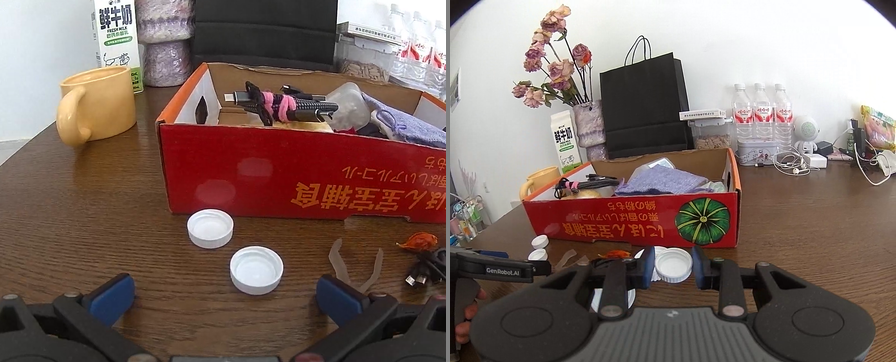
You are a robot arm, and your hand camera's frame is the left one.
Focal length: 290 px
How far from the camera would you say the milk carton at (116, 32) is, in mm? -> It's 430 mm away.
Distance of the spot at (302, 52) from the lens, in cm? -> Roughly 47 cm.
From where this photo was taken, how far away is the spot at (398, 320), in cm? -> The spot at (398, 320) sits about 7 cm away.
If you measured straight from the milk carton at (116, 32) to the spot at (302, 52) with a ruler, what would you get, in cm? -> About 33 cm apart.
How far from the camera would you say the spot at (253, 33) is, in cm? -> The camera is 46 cm from the spot at (253, 33).
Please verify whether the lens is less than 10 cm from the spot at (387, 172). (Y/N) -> N
